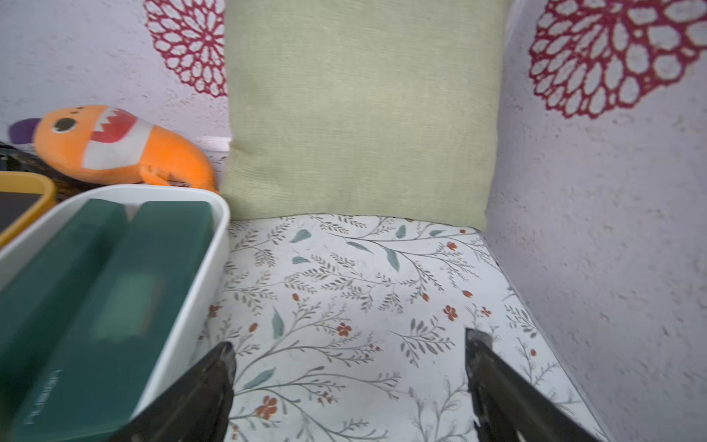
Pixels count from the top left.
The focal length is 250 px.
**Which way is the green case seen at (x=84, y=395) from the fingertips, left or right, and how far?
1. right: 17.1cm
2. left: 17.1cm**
2

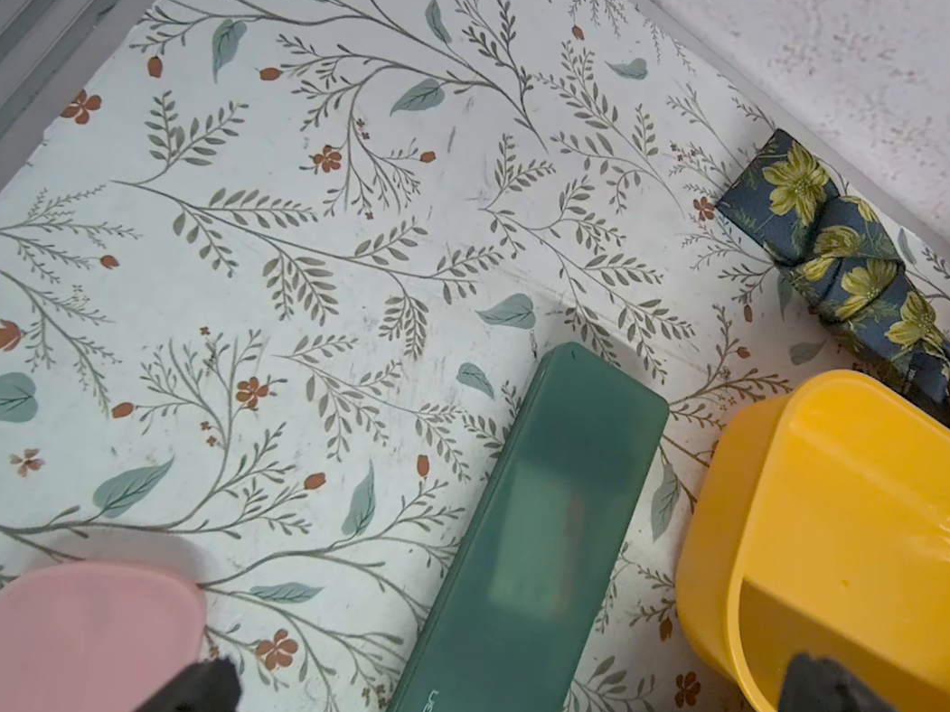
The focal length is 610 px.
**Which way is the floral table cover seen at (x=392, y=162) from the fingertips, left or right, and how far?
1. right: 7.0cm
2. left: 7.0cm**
2

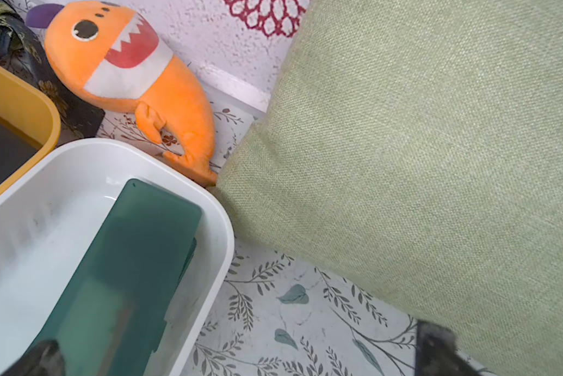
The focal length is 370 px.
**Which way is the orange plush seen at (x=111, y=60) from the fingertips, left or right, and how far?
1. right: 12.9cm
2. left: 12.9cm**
2

